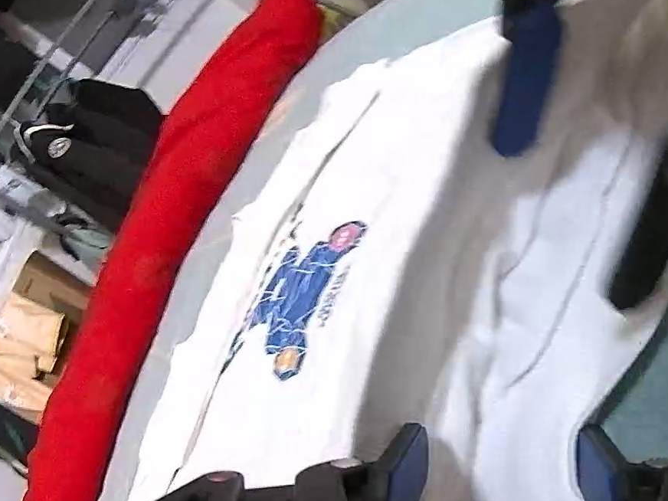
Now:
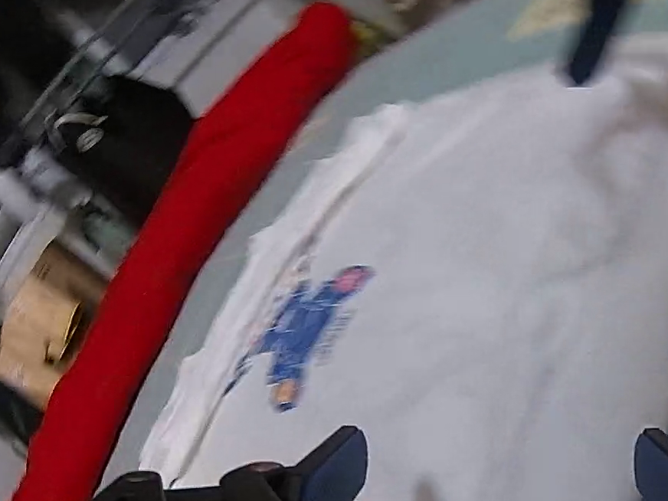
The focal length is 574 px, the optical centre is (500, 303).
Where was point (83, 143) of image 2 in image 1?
[54, 151]
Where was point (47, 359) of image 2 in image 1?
[38, 374]
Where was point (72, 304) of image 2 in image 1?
[57, 316]
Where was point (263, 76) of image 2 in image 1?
[231, 60]
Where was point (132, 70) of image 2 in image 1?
[96, 75]
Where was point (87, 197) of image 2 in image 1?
[62, 207]
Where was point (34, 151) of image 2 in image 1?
[5, 167]
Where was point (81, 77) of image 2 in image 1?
[46, 87]
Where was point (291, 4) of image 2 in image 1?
out of view
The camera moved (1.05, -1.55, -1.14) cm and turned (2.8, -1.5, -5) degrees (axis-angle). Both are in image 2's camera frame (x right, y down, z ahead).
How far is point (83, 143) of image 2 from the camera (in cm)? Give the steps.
Match in image 1: (54, 151)
Lens distortion: too large to triangulate
Depth by eye ≈ 126.4 cm
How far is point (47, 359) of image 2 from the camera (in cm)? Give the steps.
Match in image 1: (38, 374)
Lens distortion: too large to triangulate
Depth by eye ≈ 138.8 cm
